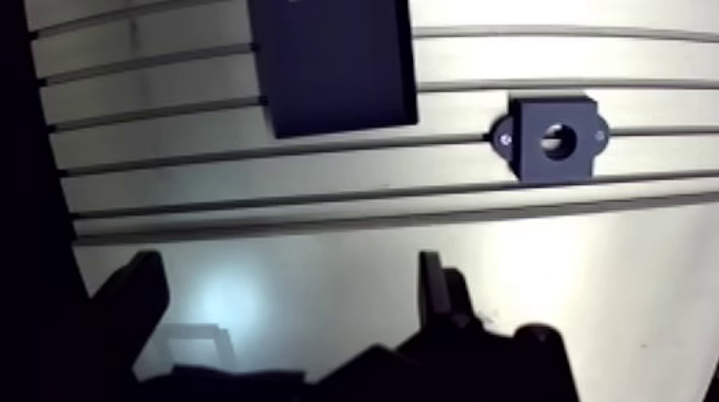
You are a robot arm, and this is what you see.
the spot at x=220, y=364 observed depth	0.573m
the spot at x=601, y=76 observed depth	0.451m
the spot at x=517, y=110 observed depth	0.448m
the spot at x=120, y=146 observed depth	0.486m
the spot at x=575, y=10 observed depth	0.427m
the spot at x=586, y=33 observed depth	0.440m
